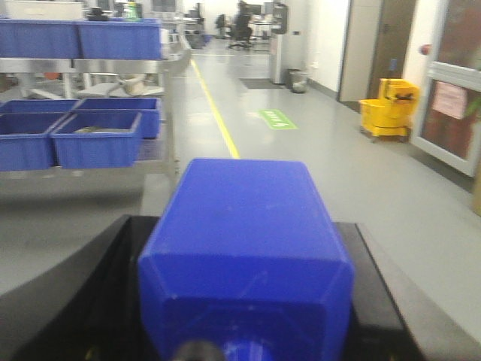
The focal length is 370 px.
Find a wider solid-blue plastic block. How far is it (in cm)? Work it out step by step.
Pixel: (246, 270)
Edge pixels: (140, 258), (351, 262)
Span in pixels = sqrt((351 - 140)^2 + (262 - 258)^2) = 211 px
Actual span ≈ 4.2 cm
Depth = focal length * actual span / span in pixels = 370 * 4.2 / 211 = 7.4 cm
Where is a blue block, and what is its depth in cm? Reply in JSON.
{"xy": [25, 143], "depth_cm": 162.0}
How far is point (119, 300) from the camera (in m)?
0.087
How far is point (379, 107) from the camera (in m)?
3.201
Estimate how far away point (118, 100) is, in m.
2.155
